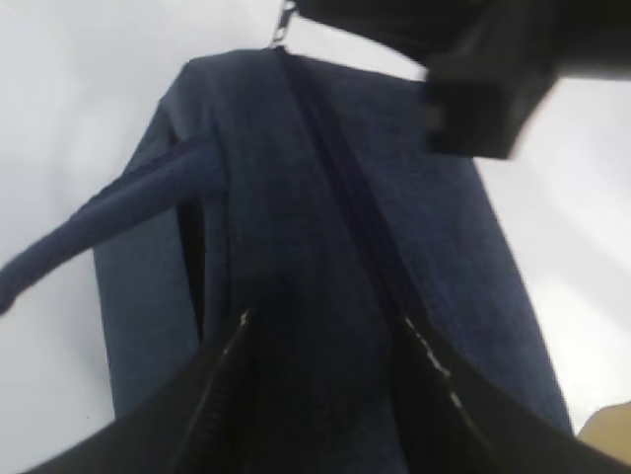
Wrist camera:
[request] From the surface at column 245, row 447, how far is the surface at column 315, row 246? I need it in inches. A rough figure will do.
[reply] approx 2 inches
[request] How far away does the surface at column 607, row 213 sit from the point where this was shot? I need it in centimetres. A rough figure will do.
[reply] Roughly 45 centimetres from the viewpoint.
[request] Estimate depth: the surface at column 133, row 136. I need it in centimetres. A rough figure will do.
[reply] 32 centimetres, roughly.
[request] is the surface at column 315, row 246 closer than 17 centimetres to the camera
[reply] yes
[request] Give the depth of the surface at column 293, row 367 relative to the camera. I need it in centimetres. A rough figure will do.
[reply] It's 11 centimetres away.
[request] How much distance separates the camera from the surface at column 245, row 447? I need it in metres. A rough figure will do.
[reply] Estimated at 0.11 metres.
